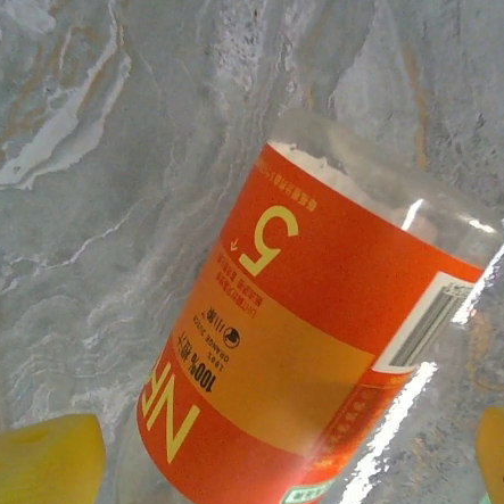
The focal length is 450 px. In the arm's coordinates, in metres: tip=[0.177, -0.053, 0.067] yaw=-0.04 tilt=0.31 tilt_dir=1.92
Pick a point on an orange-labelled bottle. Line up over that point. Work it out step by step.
Orange-labelled bottle: pixel (306, 355)
Spot straight below the gripper: (291, 432)
Error right in the picture ≈ 0.003 m
Error up in the picture ≈ 0.018 m
Picture right, in the arm's axes = (cos(yaw), sin(yaw)) = (cos(-0.04), sin(-0.04)) = (0.999, -0.040)
Picture up, in the arm's axes = (-sin(yaw), cos(yaw)) = (0.040, 0.999)
Move = error right × picture right + error up × picture up = 0.003 × (0.999, -0.040) + 0.018 × (0.040, 0.999) = (0.004, 0.018) m
New position = tip + move = (0.177, -0.053) + (0.004, 0.018) = (0.181, -0.035) m
Distance to move = √(0.004² + 0.018²) = 0.018 m
Lined up to begin with (within 0.02 m)? 0.018 < 0.02, so yes
